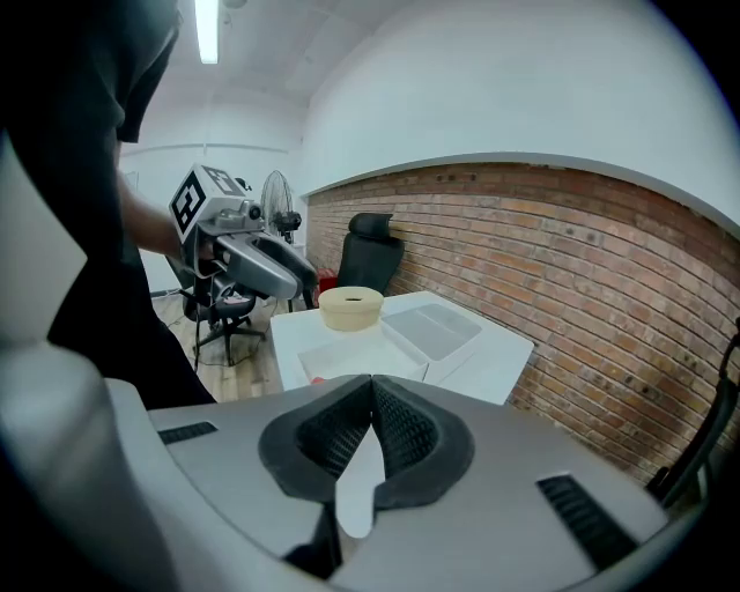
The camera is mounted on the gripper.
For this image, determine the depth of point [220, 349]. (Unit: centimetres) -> Point [220, 349] lies at roughly 124.3 centimetres from the camera.
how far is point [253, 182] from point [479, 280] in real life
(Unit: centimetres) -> The estimated distance from point [253, 182] to point [479, 280] is 309.3 centimetres.
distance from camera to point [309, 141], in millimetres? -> In this image, the depth of point [309, 141] is roughly 1955 millimetres.
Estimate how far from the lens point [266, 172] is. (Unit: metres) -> Point [266, 172] is at a depth of 2.143 metres.
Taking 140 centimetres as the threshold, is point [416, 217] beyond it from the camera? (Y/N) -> N
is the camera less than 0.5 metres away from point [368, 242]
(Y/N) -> N
